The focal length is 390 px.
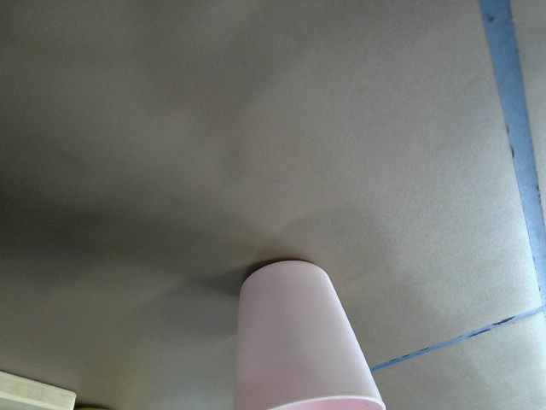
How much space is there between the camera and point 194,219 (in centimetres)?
20.2

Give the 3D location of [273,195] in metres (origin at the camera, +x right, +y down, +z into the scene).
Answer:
(0.000, -0.004, 0.197)

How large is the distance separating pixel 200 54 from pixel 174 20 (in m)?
0.014

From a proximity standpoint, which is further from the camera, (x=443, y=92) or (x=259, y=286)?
(x=259, y=286)

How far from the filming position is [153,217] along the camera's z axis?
0.197 metres

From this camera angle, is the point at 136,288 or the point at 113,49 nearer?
the point at 113,49

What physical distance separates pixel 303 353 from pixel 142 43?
0.145m

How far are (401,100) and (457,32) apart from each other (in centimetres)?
3.2

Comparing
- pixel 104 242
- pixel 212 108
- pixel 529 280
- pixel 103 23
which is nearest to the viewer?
pixel 103 23

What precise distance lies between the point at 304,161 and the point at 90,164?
0.095 m

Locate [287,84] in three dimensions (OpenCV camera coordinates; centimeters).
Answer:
(0.5, -4.7, 15.5)

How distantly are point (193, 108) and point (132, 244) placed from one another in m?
0.090

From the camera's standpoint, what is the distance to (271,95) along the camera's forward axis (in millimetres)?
157

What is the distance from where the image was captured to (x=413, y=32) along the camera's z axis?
0.146 meters

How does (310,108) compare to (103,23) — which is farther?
(310,108)

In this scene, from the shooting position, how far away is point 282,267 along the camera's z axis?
22.9 cm

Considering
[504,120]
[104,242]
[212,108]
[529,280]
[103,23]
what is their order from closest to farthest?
[103,23], [212,108], [504,120], [104,242], [529,280]

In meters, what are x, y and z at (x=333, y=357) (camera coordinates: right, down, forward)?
(0.028, 0.071, 0.182)

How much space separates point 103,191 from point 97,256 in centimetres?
4.9

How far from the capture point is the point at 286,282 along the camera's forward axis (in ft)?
0.714

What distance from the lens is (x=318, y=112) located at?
0.544 ft

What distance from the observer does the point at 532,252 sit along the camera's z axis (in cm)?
26.6

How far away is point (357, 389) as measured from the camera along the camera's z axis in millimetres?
174
